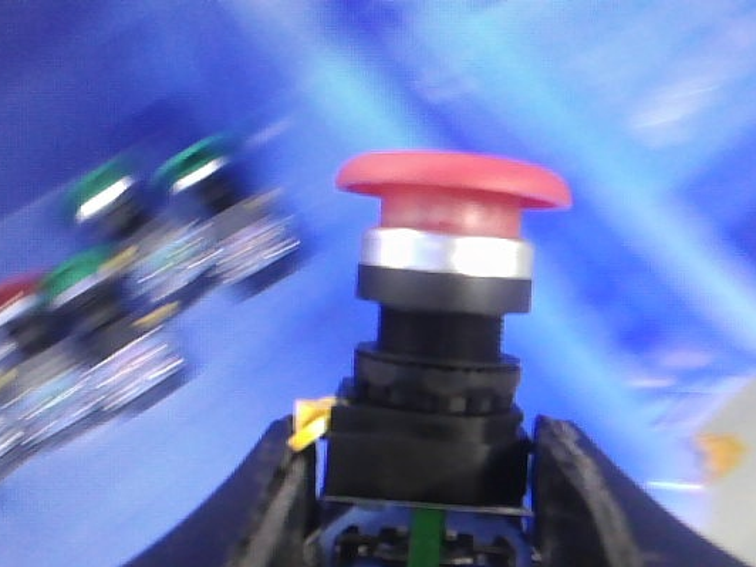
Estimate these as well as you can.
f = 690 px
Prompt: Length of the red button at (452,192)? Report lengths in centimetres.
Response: Approx. 3.7 cm.

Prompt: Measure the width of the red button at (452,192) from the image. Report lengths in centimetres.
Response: Approx. 1.2 cm.

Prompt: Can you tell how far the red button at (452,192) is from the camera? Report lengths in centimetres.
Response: Approx. 10.4 cm.

